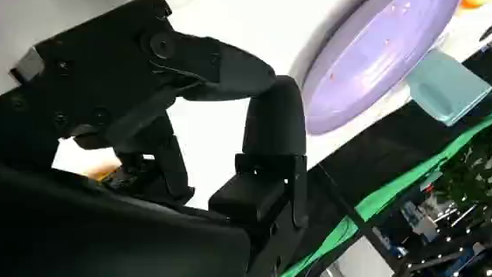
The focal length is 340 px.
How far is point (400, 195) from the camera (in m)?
1.26
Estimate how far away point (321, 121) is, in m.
0.39
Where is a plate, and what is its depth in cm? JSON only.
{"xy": [387, 49], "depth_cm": 36.5}
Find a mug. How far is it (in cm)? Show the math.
Location: (448, 87)
Edges: (425, 111), (463, 66)
Apparent span = √((463 - 425)² + (111 - 66)²) = 59 px
Physical span ≈ 8.4 cm
Distance = focal length × physical span / apparent span = 340 × 8.4 / 59 = 48.4 cm
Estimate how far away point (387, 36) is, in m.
0.34
